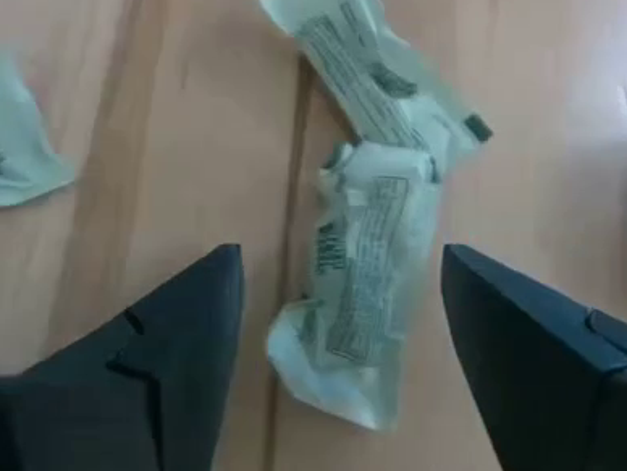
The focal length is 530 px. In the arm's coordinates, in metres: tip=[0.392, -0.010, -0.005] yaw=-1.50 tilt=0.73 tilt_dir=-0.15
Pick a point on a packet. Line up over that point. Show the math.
Packet: pixel (406, 112)
Where the gripper would land: (354, 272)
Error right in the picture ≈ 0.010 m
Error up in the picture ≈ 0.034 m
Picture right, in the arm's axes = (cos(yaw), sin(yaw)) = (cos(-1.50), sin(-1.50)) = (0.071, -0.997)
Picture up, in the arm's axes = (-sin(yaw), cos(yaw)) = (0.997, 0.071)
Move = error right · picture right + error up · picture up = 0.010 · (0.071, -0.997) + 0.034 · (0.997, 0.071) = (0.035, -0.008) m
Goal = tip + move = (0.392, -0.010) + (0.035, -0.008) = (0.427, -0.018) m
Distance to move = √(0.035² + (-0.008)²) = 0.036 m
Already lined up (within 0.02 m)? 0.036 ≥ 0.02, so no
